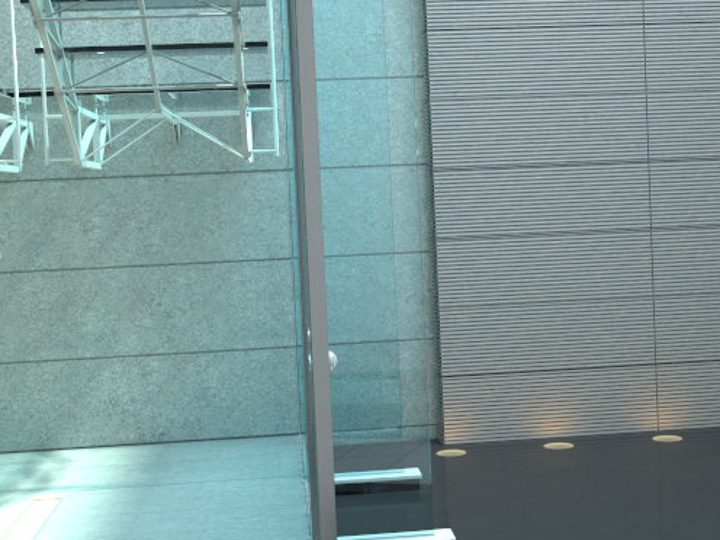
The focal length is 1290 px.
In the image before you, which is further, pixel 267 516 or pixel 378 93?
pixel 267 516

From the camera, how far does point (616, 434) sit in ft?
19.2

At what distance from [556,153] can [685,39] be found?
79 cm

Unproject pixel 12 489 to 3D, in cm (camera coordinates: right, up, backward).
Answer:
(-135, -85, -509)

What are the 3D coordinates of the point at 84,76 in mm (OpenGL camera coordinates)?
(-1222, 864, -5778)

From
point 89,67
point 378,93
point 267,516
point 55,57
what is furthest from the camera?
point 89,67

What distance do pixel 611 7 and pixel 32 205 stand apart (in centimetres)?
274

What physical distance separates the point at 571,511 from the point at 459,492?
523 millimetres

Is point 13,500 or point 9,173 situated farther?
point 9,173

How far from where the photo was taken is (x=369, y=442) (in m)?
4.05

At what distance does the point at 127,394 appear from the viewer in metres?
5.87

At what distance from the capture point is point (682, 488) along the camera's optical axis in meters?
4.76

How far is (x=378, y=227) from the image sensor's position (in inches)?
158

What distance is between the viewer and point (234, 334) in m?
5.89

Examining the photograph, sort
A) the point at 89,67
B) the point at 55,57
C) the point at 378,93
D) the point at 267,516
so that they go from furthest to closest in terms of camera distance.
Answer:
the point at 89,67 → the point at 55,57 → the point at 267,516 → the point at 378,93

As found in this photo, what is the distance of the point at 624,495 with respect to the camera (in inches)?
185

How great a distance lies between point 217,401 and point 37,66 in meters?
1.70

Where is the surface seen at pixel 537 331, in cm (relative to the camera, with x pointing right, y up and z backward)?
(81, -28, -580)

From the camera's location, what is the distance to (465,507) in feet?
15.3

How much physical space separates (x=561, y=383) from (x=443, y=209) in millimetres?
959

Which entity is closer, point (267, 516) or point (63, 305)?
point (267, 516)

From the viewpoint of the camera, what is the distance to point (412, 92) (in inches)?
158

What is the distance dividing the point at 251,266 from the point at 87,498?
1.43 meters
